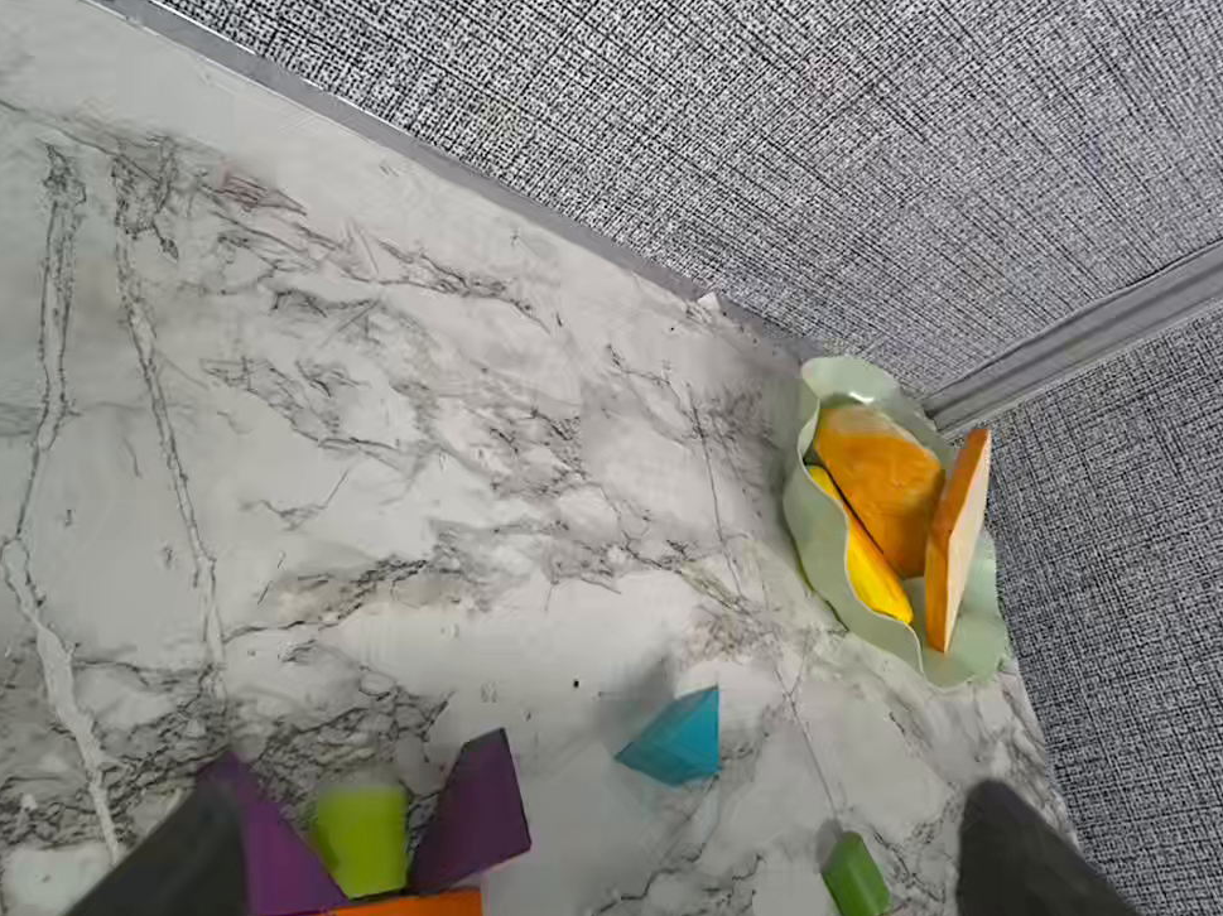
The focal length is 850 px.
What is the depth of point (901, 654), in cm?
53.1
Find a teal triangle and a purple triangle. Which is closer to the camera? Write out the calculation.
Teal triangle: pixel (674, 751), depth ≈ 38.0 cm
Purple triangle: pixel (480, 814), depth ≈ 29.9 cm
Depths: 29.9 < 38.0
Closer to the camera: purple triangle
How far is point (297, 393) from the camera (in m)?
0.357
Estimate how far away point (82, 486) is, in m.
0.284
